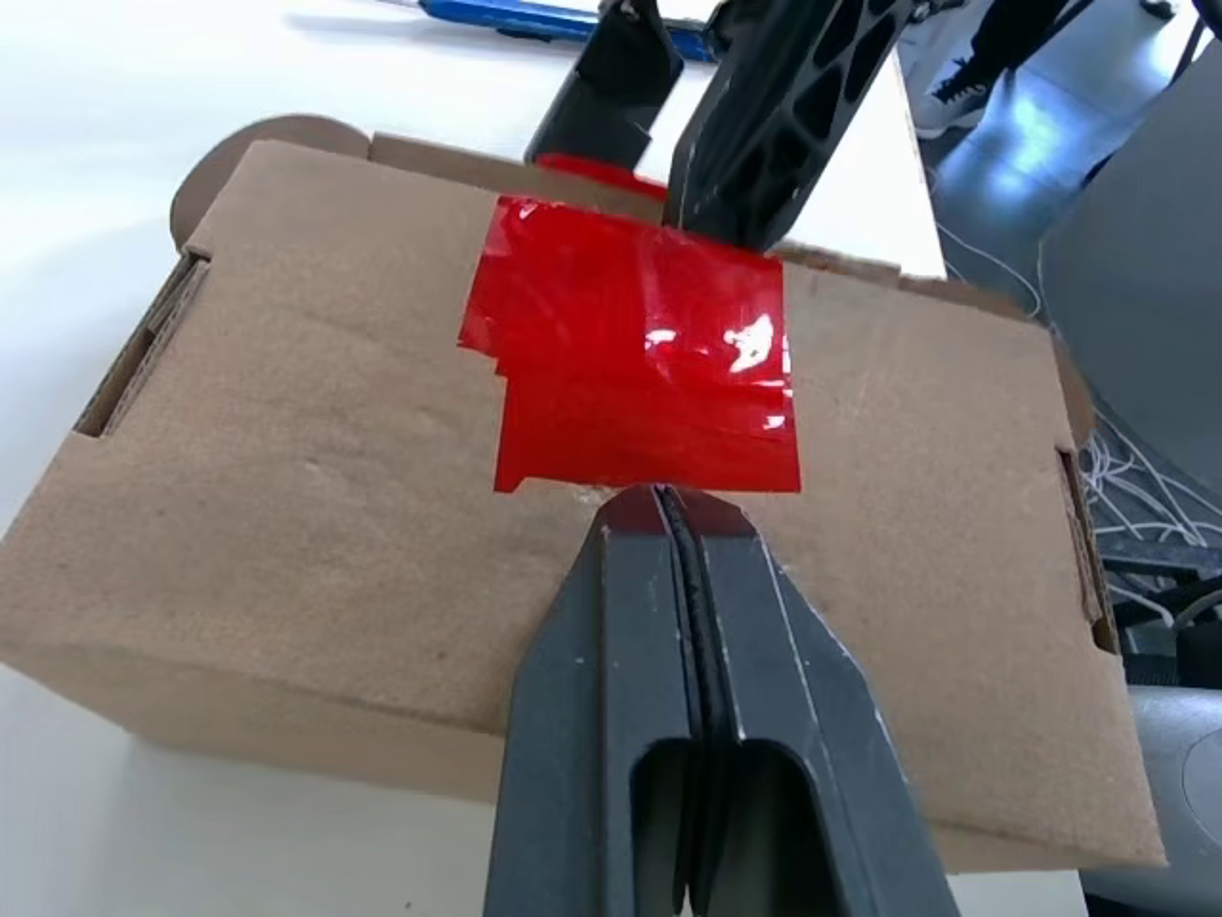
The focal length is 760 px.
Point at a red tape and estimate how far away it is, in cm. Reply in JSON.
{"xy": [634, 335], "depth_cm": 10.7}
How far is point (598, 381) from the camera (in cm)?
11.4
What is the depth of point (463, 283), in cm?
12.2
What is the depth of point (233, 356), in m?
0.107
